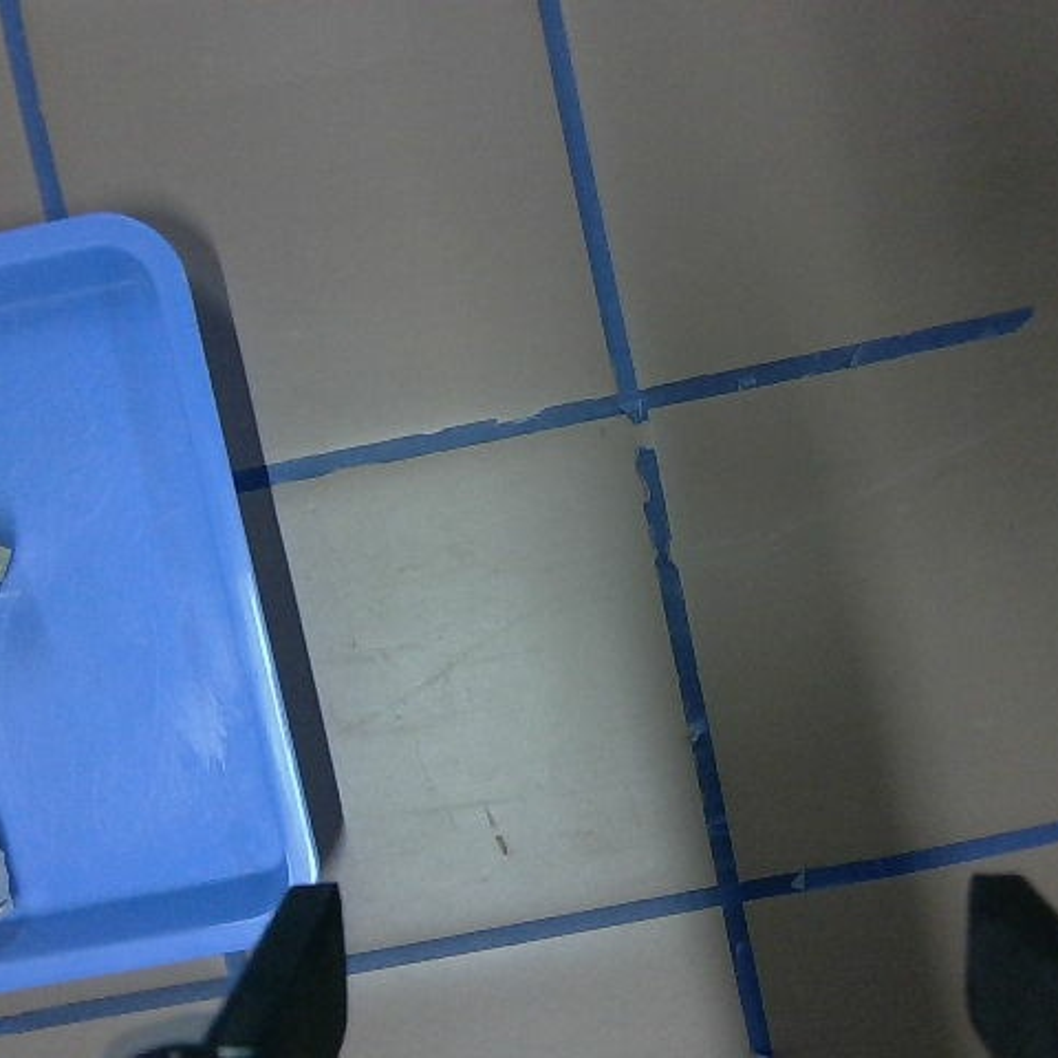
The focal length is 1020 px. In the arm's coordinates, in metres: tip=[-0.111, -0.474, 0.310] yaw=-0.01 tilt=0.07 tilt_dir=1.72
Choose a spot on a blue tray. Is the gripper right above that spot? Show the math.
Blue tray: at (100, 710)
Going straight down, the gripper lands at: (609, 627)
Gap right in the image ≈ -0.241 m
Gap up in the image ≈ -0.035 m
Image right, in the arm's axes = (cos(yaw), sin(yaw)) = (cos(-0.01), sin(-0.01)) = (1.000, -0.010)
Image up, in the arm's axes = (-sin(yaw), cos(yaw)) = (0.010, 1.000)
Move = gap right × image right + gap up × image up = -0.241 × (1.000, -0.010) + (-0.035) × (0.010, 1.000) = (-0.241, -0.033) m
Target = tip + move = (-0.111, -0.474) + (-0.241, -0.033) = (-0.352, -0.507) m
Distance to move = √((-0.241)² + (-0.033)²) = 0.243 m
Lined up (within 0.02 m)? 0.243 ≥ 0.02, so no
